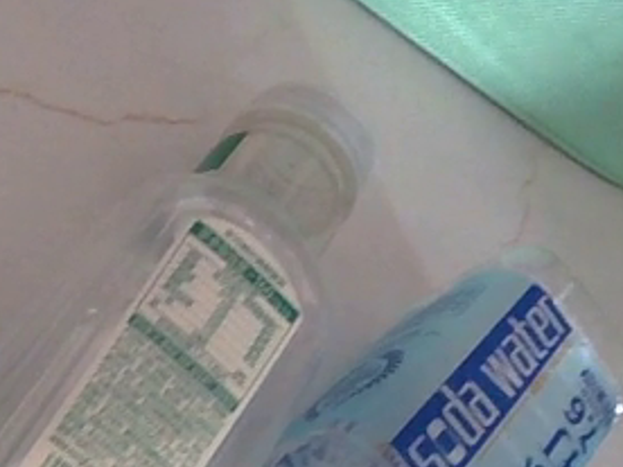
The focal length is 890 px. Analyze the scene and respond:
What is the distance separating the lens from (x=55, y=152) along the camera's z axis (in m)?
0.238

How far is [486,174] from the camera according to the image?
0.356m

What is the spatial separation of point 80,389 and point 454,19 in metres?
0.246

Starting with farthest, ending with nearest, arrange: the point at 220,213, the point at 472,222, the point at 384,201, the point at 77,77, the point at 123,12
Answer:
the point at 472,222, the point at 384,201, the point at 123,12, the point at 77,77, the point at 220,213

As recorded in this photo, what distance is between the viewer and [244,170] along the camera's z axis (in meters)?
0.218

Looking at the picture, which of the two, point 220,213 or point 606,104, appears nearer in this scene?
point 220,213

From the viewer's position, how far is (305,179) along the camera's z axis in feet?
0.745

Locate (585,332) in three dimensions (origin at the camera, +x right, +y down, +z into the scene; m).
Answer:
(0.071, 0.027, 0.246)

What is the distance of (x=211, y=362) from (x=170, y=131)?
118 millimetres

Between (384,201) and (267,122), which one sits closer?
(267,122)

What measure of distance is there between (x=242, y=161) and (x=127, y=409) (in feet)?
0.283

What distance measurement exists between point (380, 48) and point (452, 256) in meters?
0.086

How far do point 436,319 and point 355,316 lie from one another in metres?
0.052

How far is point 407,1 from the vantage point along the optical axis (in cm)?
34.8

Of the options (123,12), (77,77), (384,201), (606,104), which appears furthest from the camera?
(606,104)

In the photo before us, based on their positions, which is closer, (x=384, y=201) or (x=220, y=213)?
(x=220, y=213)

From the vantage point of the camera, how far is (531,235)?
35.6cm

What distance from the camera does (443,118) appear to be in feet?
1.164

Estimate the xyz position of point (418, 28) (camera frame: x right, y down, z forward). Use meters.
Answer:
(0.039, -0.076, 0.355)

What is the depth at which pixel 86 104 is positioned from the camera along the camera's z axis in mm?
252

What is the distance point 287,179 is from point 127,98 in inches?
2.68

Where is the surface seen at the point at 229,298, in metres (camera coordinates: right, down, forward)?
(-0.016, 0.013, 0.175)

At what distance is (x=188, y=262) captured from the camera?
173mm
